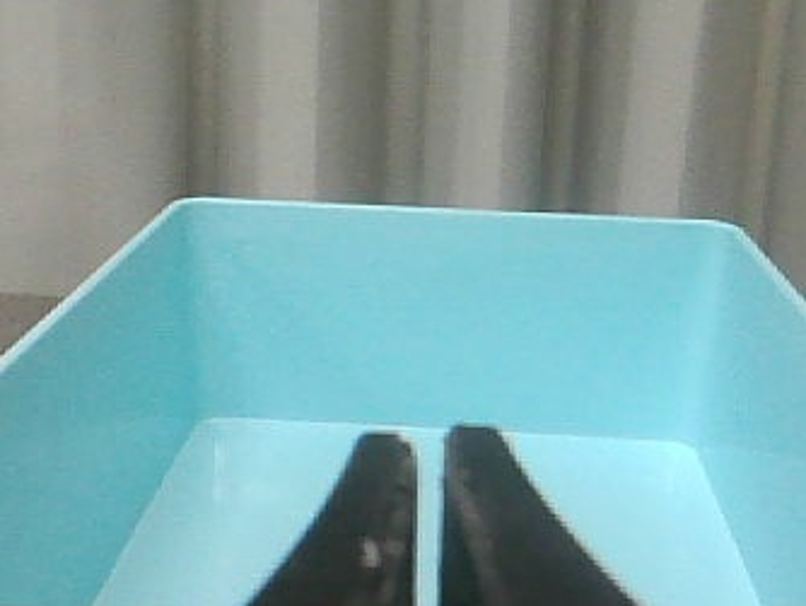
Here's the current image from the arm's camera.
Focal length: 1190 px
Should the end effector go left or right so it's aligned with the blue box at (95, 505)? Left
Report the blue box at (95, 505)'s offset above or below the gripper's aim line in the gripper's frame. 14.6 cm down
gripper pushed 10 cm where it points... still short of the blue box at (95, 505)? Yes
